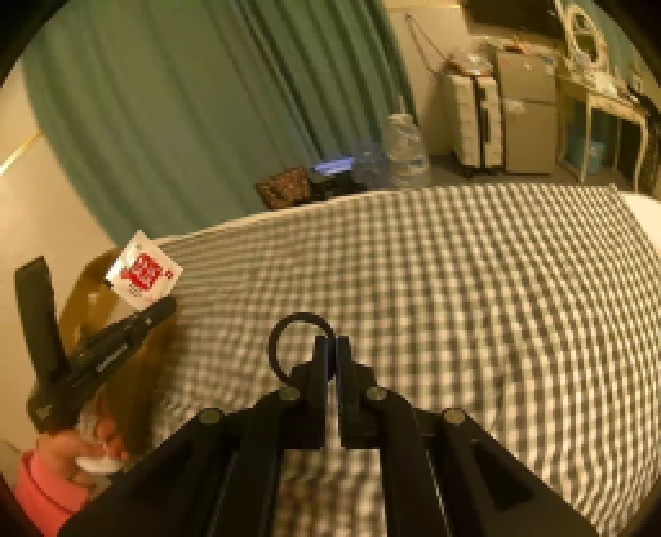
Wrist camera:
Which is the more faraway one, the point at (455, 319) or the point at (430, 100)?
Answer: point at (430, 100)
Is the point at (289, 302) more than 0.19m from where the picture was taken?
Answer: yes
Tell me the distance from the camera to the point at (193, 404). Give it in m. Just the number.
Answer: 0.236
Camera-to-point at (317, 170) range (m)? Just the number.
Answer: 1.834
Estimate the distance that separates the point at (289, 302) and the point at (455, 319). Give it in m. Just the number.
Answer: 0.183
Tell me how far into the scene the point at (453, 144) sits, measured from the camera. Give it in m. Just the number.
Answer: 1.410
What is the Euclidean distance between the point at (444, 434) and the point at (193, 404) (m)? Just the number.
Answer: 0.282
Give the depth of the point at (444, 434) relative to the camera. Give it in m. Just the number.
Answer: 0.061
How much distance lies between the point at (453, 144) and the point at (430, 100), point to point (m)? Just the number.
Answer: 0.343
